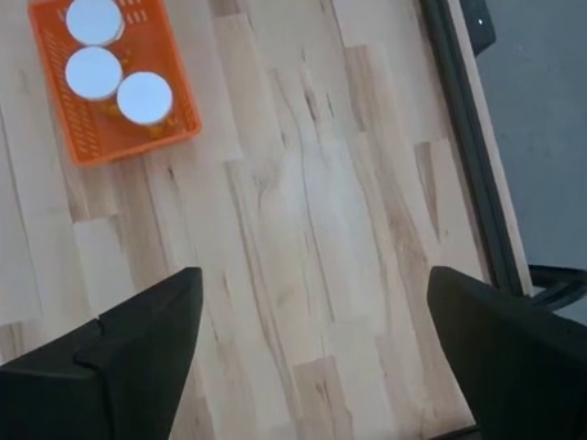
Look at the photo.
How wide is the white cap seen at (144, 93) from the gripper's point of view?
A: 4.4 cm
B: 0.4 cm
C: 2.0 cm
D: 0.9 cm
A: 4.4 cm
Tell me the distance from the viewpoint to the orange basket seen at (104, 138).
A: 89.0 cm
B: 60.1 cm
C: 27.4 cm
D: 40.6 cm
D: 40.6 cm
